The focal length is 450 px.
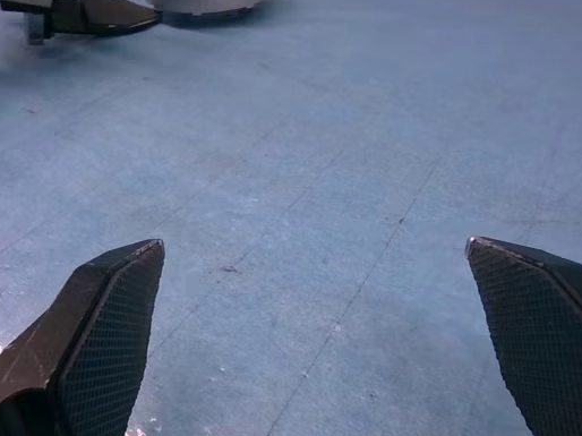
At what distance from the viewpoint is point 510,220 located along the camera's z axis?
16.1 cm

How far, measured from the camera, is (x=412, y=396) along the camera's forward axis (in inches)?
4.48

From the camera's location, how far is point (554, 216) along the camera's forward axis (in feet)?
0.53

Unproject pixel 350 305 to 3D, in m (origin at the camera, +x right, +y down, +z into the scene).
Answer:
(0.017, 0.026, 0.134)

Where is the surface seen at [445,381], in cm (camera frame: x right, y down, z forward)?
(3.9, 4.1, 11.7)

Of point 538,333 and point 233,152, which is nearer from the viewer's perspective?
point 538,333

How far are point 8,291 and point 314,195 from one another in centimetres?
10.7

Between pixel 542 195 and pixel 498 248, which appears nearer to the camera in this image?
pixel 498 248

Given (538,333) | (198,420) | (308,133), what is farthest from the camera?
(308,133)

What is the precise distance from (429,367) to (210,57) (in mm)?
207

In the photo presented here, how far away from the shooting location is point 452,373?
0.12m

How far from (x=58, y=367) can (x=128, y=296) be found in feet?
0.07

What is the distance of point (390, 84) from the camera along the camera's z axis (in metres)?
0.23

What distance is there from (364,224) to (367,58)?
0.14 meters

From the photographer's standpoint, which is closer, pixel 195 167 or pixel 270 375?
pixel 270 375

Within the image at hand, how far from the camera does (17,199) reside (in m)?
0.16

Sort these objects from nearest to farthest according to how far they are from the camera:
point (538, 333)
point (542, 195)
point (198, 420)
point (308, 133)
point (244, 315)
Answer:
point (538, 333)
point (198, 420)
point (244, 315)
point (542, 195)
point (308, 133)

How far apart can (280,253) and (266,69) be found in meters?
0.13

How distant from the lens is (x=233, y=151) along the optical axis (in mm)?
190

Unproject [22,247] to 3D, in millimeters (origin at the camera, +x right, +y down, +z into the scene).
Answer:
(-91, 10, 146)

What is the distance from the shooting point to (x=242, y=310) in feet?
0.43

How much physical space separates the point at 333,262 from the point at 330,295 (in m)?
0.01

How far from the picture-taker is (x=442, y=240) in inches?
6.05
